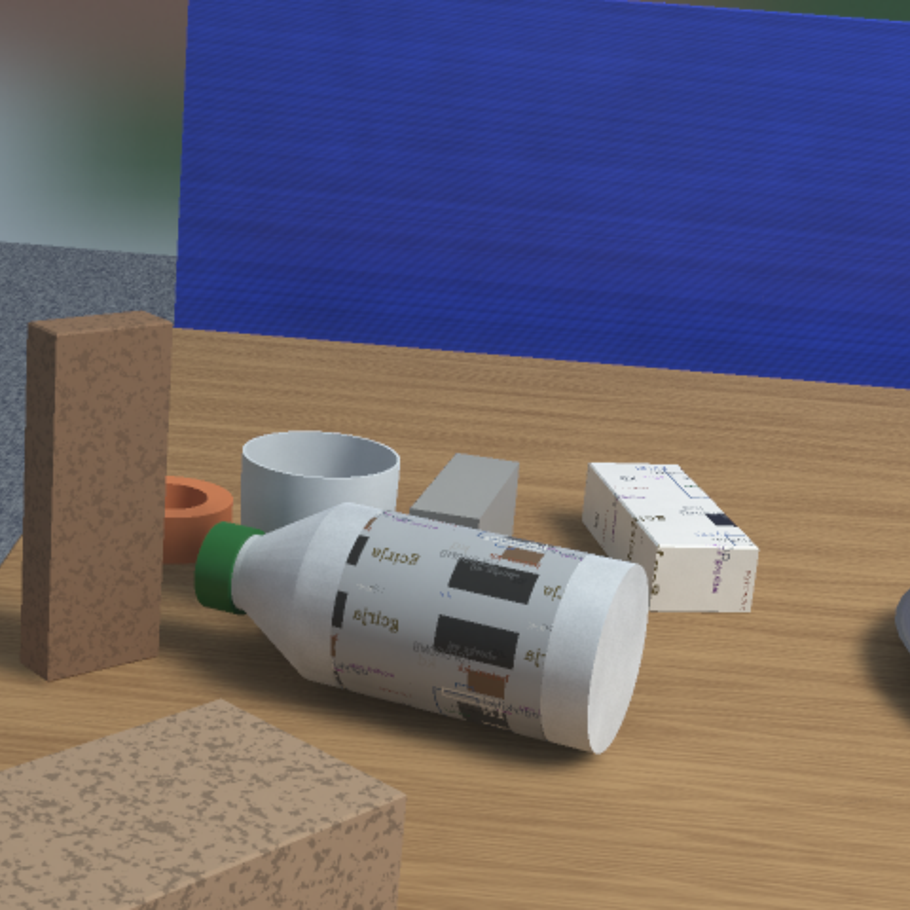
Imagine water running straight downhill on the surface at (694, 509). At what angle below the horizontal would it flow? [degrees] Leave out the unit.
0

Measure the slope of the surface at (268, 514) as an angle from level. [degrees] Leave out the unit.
88

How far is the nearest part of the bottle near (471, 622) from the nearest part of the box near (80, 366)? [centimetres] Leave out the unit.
1

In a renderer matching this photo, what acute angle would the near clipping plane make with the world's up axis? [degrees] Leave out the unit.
17

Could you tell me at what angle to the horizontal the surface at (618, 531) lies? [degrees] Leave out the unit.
90

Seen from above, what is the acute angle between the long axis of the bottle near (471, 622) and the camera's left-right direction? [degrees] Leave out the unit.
22

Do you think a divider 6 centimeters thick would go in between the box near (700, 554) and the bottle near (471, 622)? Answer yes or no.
yes

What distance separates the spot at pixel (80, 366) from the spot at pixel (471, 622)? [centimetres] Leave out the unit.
15

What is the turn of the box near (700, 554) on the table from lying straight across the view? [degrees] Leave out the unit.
79

